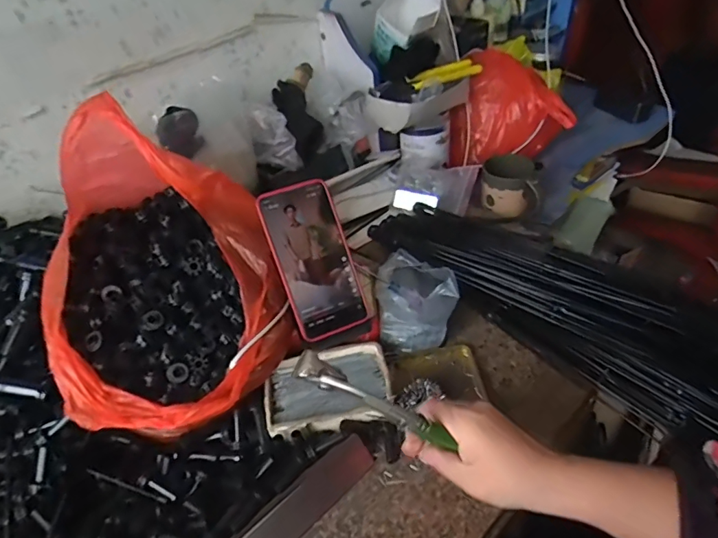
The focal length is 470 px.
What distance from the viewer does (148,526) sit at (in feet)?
1.398

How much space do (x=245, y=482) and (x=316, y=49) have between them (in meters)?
0.713

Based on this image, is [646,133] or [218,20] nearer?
[218,20]

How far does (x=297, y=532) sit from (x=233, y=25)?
692 millimetres

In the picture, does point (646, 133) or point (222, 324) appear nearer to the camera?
point (222, 324)

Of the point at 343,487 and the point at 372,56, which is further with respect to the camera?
the point at 372,56

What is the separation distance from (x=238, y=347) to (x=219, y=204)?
15.5 cm

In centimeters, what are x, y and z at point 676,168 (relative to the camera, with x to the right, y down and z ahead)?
(85.8, -27.2, 118.4)

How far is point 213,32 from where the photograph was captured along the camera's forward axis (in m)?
0.711

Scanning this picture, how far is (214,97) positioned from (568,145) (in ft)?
2.642

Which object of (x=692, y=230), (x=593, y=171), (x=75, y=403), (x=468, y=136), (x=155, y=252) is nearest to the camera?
(x=75, y=403)

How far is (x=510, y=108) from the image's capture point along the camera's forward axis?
821 mm

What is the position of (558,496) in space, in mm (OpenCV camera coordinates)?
(143, 163, 321)

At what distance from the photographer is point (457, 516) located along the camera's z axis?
41.2cm

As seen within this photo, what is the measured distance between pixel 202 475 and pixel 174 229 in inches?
10.02

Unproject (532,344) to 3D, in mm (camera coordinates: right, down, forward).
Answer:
(208, 89, 537)

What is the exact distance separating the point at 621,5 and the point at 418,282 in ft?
2.883

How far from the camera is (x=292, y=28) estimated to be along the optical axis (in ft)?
2.608

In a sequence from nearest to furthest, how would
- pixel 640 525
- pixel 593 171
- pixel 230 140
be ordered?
pixel 640 525, pixel 230 140, pixel 593 171

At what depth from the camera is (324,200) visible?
50.7cm

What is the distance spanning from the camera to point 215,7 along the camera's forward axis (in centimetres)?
70.0

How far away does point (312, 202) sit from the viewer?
503 millimetres

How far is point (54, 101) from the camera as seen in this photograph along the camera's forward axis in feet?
2.077
